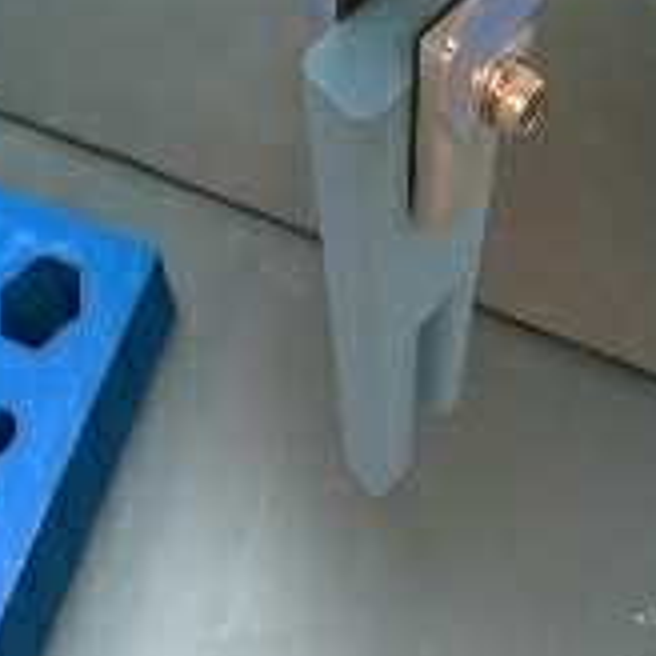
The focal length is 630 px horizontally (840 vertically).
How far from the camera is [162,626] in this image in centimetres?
31.9

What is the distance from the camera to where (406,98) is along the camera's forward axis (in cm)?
13.0

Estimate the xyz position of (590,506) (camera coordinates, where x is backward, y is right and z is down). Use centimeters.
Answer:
(-33.8, 14.4, 7.4)

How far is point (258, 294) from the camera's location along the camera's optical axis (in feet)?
1.28

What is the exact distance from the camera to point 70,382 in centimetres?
31.2

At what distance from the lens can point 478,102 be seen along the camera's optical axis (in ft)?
0.39

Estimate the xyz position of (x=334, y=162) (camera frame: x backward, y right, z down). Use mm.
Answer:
(-143, 2, -29)

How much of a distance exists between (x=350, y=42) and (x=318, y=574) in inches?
9.42

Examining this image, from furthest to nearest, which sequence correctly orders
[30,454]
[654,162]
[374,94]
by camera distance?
[654,162]
[30,454]
[374,94]

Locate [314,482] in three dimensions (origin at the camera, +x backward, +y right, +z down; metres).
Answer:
(-0.345, -0.007, 0.062)

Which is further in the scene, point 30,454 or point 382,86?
point 30,454

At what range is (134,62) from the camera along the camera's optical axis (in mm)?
405

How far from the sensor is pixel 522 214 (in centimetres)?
35.8

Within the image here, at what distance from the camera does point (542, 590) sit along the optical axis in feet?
1.06

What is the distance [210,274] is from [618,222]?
0.25 metres

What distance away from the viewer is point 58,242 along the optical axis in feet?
1.12

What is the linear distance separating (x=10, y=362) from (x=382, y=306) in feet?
0.73

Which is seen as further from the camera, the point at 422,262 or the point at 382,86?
the point at 422,262

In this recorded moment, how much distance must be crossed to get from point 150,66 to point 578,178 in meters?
0.27

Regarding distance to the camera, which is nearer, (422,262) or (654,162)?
(422,262)

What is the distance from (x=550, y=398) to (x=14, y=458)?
281 millimetres

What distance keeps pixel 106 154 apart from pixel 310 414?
0.20 metres

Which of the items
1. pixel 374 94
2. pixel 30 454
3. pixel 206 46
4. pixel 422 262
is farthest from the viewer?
pixel 206 46
